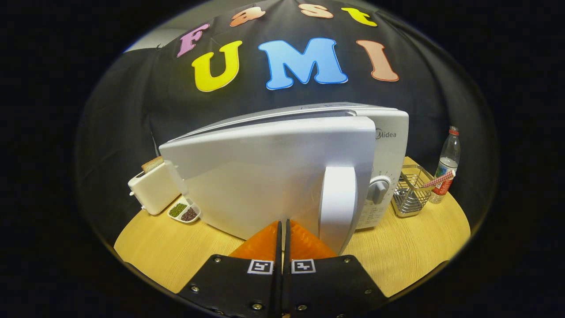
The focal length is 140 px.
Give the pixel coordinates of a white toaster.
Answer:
[152, 187]

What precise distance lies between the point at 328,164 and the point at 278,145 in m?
0.040

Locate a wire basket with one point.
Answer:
[410,192]

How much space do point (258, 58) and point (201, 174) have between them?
61.6 cm

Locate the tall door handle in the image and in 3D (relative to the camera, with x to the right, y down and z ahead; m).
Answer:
(337, 198), at (0.034, 0.026, 0.089)

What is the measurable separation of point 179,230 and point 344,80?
825 millimetres

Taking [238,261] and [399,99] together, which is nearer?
[238,261]

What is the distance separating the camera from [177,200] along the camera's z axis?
1.409 feet

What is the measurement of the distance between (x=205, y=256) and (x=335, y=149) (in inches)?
12.89

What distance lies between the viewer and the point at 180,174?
19.3cm

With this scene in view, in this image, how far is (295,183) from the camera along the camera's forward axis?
4.69 inches

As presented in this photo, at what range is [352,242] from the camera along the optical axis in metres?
0.207

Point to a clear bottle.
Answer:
[447,165]

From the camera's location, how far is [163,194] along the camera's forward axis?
37.6 cm

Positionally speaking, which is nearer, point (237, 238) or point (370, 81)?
point (237, 238)

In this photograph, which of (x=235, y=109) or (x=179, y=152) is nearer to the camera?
(x=179, y=152)

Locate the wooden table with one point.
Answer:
(410, 255)

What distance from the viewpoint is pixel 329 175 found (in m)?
0.098

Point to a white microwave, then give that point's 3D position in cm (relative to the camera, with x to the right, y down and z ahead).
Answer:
(388, 145), at (11.1, -2.4, 12.9)

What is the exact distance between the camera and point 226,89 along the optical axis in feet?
1.751

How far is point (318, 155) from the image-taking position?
101 mm

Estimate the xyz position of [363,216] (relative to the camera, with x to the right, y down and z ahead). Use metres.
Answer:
(0.124, 0.095, 0.195)

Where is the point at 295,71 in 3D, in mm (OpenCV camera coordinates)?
(37, -436, 472)
